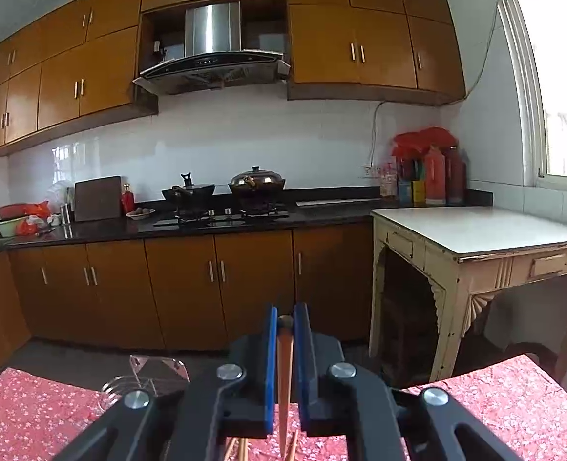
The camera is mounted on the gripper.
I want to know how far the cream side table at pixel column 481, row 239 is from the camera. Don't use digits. seventy-six centimetres
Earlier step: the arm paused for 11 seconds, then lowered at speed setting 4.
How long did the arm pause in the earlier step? 11 seconds
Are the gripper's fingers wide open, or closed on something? Closed on a wooden stick
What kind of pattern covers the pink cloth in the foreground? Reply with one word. Floral
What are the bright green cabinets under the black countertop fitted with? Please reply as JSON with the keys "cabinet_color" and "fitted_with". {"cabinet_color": "brown, not bright green", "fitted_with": "silver handles"}
